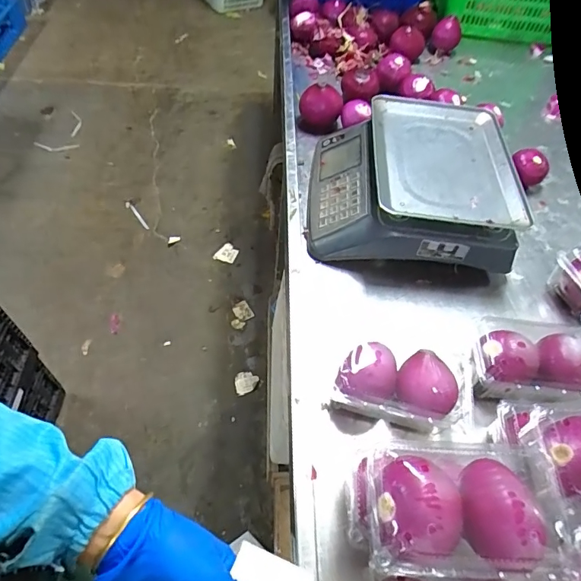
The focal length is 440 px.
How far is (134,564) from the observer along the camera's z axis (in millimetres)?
306

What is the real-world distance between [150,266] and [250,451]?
0.805m

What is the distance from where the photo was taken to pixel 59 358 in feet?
4.814

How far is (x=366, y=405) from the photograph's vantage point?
529 millimetres

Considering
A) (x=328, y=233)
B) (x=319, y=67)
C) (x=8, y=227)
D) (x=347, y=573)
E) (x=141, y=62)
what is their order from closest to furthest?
(x=347, y=573), (x=328, y=233), (x=319, y=67), (x=8, y=227), (x=141, y=62)

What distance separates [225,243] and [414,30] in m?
1.010

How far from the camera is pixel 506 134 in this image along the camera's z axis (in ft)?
3.019

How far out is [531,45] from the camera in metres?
1.151

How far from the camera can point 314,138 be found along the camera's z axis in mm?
895

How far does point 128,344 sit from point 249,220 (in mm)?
689

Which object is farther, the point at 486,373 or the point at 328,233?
the point at 328,233

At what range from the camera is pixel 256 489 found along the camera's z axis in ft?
4.181

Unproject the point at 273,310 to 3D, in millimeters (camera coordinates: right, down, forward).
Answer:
(-39, 46, 998)

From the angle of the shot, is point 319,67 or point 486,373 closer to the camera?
point 486,373

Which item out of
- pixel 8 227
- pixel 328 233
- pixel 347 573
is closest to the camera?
pixel 347 573

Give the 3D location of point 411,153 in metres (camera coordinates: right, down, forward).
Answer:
(0.200, -0.226, 0.727)

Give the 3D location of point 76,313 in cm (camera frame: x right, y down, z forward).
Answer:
(-75.2, 8.1, 155.5)

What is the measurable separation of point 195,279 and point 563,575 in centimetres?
145.8

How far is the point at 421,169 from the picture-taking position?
0.706 m

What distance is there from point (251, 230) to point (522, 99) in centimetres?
106.0

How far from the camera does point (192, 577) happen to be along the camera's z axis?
0.303 meters

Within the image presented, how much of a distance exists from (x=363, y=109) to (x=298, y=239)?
341 mm

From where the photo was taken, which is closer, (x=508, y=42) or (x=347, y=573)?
(x=347, y=573)
